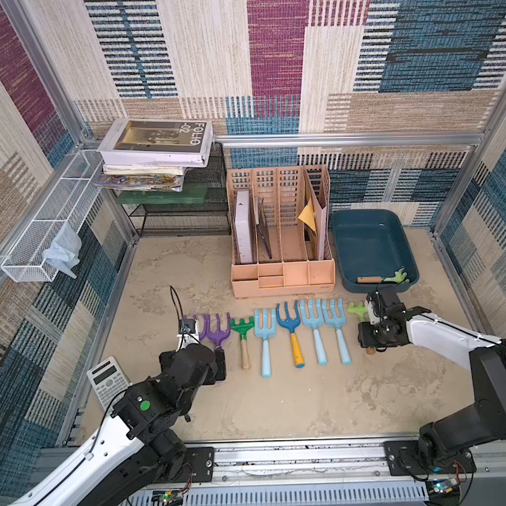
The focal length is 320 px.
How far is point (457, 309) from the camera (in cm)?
102.7
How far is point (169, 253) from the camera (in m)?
1.184
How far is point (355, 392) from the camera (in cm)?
86.0
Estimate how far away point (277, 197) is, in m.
1.144
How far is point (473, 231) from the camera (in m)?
1.061
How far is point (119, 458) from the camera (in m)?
0.485
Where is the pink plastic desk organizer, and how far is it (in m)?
(273, 222), 1.223 m
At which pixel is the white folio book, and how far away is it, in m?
(160, 143), 0.849 m
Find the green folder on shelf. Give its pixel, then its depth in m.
(189, 194), 1.032 m
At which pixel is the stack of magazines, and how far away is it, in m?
(140, 178), 0.839 m
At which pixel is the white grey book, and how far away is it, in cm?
(243, 217), 98.4 cm
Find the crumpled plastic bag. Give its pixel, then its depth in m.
(62, 254), 0.672 m
